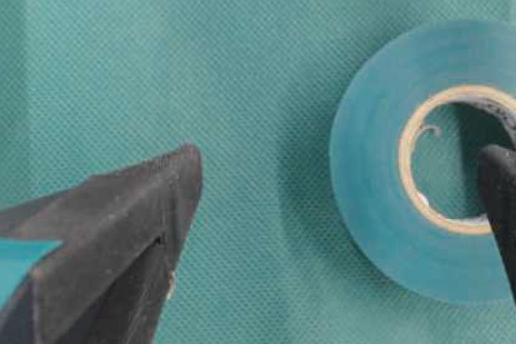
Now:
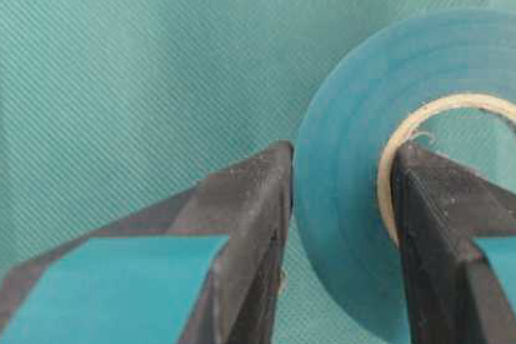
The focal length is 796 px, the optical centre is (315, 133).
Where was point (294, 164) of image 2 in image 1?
moved
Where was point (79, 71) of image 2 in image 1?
[106, 49]
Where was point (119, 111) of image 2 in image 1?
[144, 89]
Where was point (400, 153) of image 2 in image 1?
moved
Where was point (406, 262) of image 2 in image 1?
on the gripper
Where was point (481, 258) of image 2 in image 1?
on the gripper
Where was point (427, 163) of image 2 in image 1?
moved
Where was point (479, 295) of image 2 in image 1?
on the gripper
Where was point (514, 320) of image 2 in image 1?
on the gripper
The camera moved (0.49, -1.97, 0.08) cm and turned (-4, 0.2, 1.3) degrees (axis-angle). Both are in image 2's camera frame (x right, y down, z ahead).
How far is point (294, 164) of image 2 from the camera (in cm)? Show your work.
Same point in image 1: it moved, so can't triangulate
Estimated depth ≈ 15.9 cm
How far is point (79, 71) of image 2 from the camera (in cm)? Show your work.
Same point in image 1: (106, 49)
Lens distortion: small
With the camera's turn undone = (106, 49) rotated by (4, -0.2, -1.3) degrees = (98, -3)
Shift in y = -3 - 71 = -74 px
Pixels from centre = -3 - 133 = -136 px
Depth = (focal length · move down - pixels from centre · move ahead) / shift = (796 · (-1.97) - (-136) · 0.08) / (-74) = (-1568.12 - (-10.88)) / (-74) = -1557.24 / (-74) = 21.0 cm
